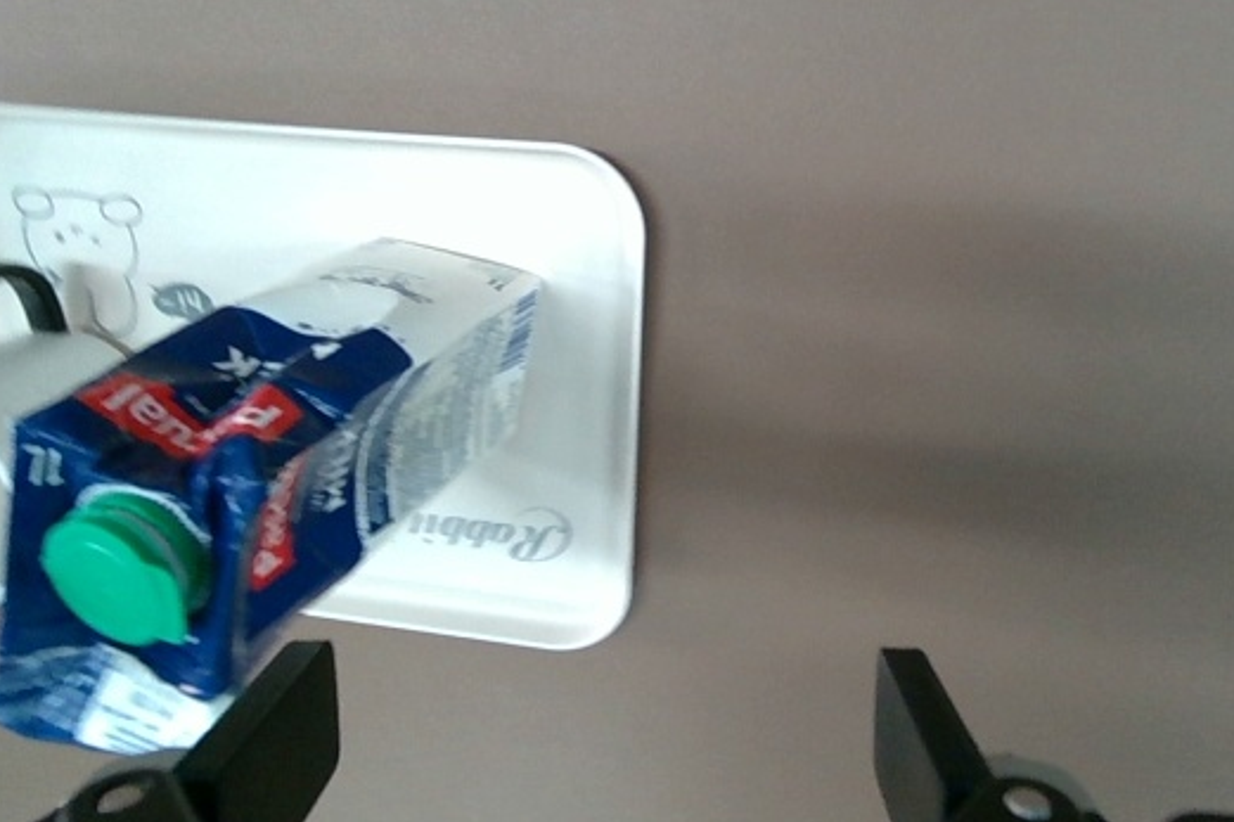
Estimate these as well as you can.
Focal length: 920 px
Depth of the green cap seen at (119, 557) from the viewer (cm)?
18.3

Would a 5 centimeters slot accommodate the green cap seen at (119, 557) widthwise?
Yes

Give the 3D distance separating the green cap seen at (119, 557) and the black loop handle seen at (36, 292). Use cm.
25.0

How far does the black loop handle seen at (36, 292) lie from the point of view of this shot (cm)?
37.3

